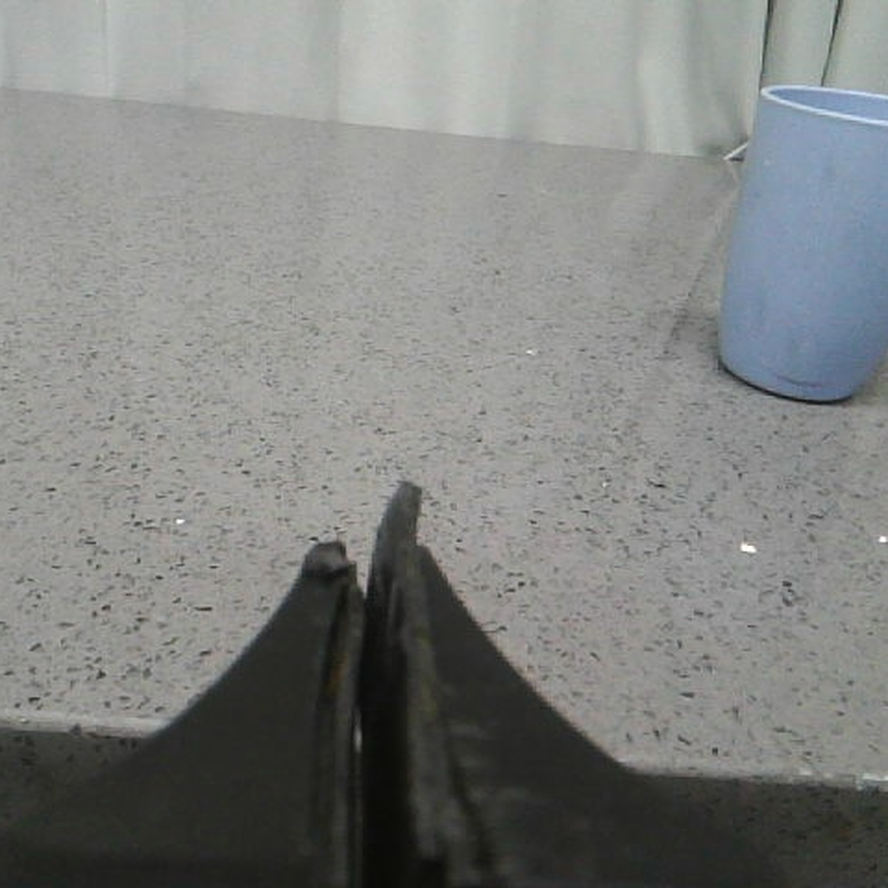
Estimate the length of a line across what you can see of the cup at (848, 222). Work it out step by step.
True size: about 12.2 cm
Opposite edges: (813, 403), (873, 94)
Apparent size = sqrt((873 - 813)^2 + (403 - 94)^2) = 315 px
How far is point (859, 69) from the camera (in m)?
0.734
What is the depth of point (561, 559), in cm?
24.8
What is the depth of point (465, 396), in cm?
33.0
